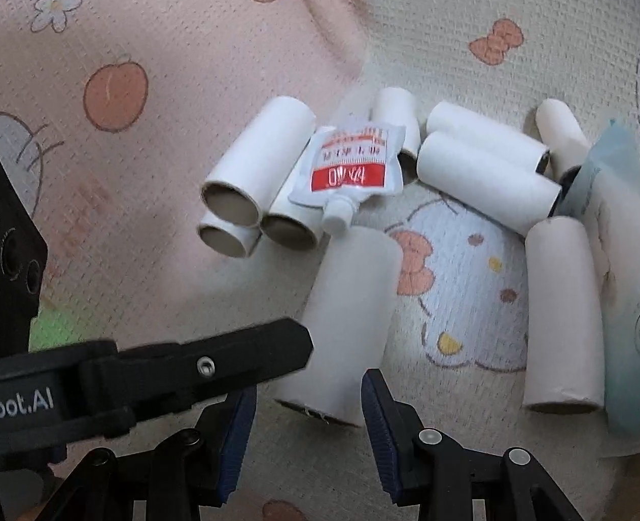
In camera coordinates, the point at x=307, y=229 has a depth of 20.7 cm.
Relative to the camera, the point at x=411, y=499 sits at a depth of 6.0 cm.
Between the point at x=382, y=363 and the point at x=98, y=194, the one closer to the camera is the point at x=382, y=363.
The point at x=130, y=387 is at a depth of 6.4 cm.
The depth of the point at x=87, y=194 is 20.6 cm.
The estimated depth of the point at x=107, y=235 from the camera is 22.3 cm.
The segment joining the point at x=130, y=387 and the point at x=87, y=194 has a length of 22.3 cm.
